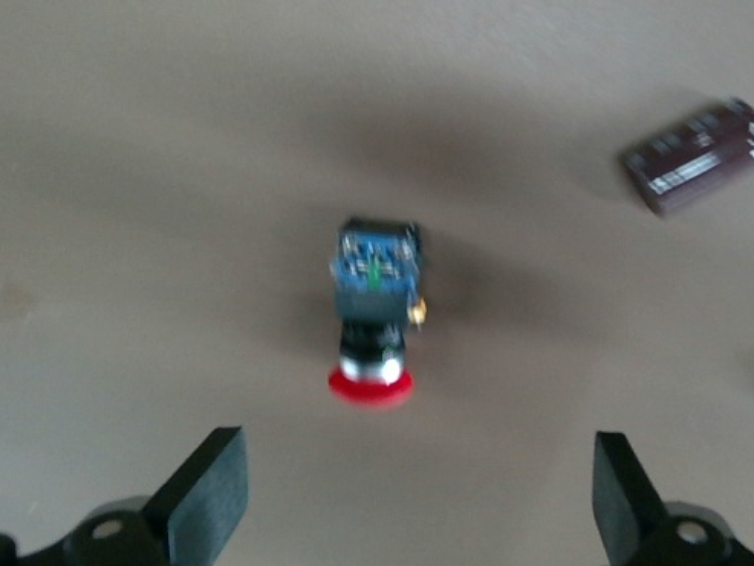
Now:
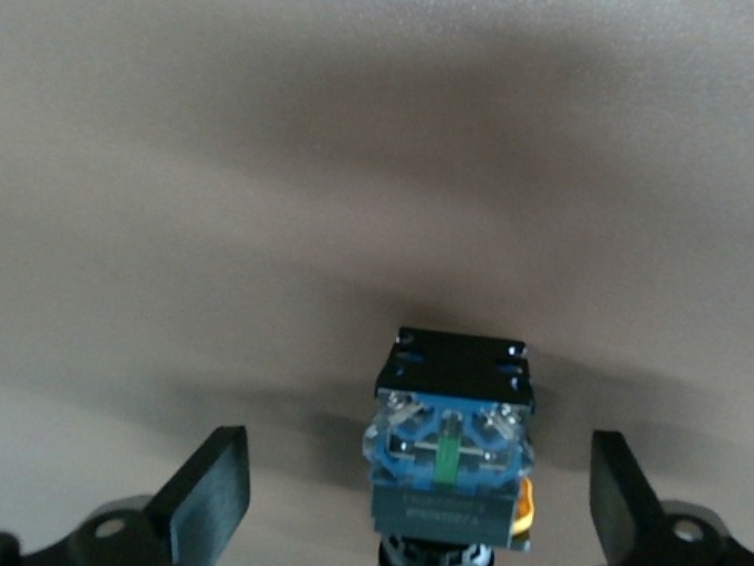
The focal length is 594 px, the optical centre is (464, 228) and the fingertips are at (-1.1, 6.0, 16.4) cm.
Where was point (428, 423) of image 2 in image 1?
[364, 254]
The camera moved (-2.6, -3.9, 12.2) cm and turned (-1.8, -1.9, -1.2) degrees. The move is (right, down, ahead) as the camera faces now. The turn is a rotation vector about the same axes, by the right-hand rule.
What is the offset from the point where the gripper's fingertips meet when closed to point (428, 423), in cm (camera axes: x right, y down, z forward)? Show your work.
Match in image 1: (364, 254)
Lens distortion: small
Without the rotation = (364, 254) rotated by (1.8, 1.9, 1.2) degrees = (384, 233)
Shift in y = 233 − 423 = -190 px
Pixels from centre = 233 − 228 = 5 px
Depth = (focal length × move down − pixels from centre × move ahead) ÷ shift = (594 × (-3.9) − 5 × 12.2) ÷ (-190) = (-2316.6 − 61) ÷ (-190) = -2377.6 ÷ (-190) = 12.5 cm
Right of the camera = (x − centre x) × depth ÷ focal length = (428 − 464) × 12.5 ÷ 594 = -0.8 cm
Down from the camera = (y − centre y) × depth ÷ focal length = (423 − 228) × 12.5 ÷ 594 = 4.1 cm
From the fingertips = (right, down, depth) − fingertips = (-0.8, 4.1, 12.5) − (-1.1, 6.0, 16.4) = (0.3, -1.9, -3.9) cm
If I closed now, would that point be between the fingertips? no
